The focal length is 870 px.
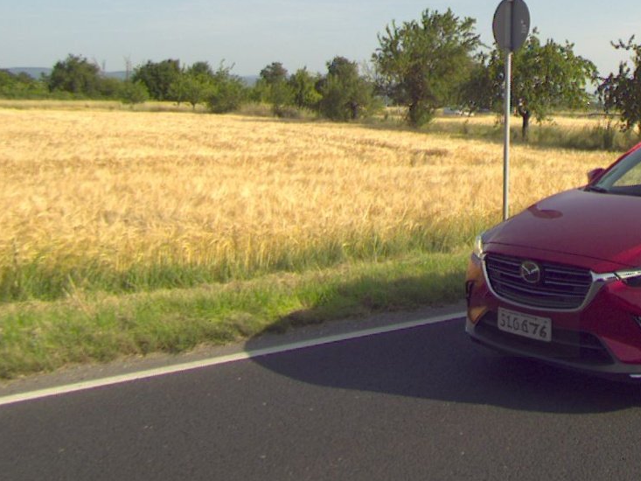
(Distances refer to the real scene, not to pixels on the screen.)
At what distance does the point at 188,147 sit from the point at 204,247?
15.6 metres

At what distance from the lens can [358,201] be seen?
42.7 feet

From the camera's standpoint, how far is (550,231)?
5172mm

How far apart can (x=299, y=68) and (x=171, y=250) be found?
216ft

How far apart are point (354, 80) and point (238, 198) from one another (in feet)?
175

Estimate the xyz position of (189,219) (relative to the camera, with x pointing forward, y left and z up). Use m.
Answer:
(11.05, 1.59, 0.27)

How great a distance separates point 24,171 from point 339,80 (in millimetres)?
42586

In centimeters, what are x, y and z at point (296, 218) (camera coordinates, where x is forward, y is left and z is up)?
(1167, 30, 29)

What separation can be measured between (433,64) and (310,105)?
25.8 m

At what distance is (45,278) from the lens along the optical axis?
902 centimetres

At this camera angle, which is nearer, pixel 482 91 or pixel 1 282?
pixel 1 282

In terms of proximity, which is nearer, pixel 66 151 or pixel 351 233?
pixel 351 233

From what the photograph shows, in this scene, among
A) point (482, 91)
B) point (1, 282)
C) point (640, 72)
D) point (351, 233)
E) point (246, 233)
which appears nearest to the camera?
point (1, 282)

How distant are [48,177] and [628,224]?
13.2 metres

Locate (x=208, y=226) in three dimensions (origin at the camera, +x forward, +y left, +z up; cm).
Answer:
(1082, 133, 18)

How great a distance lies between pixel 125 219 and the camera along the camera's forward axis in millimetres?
11187

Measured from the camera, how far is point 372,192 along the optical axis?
14107 millimetres

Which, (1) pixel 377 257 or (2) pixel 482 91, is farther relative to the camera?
(2) pixel 482 91

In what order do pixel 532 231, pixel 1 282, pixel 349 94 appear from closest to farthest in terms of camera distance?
pixel 532 231, pixel 1 282, pixel 349 94

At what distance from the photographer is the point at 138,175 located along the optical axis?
16328 mm

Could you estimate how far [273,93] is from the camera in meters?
69.2

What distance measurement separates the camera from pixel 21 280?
8.89 meters

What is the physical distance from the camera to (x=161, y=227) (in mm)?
10486
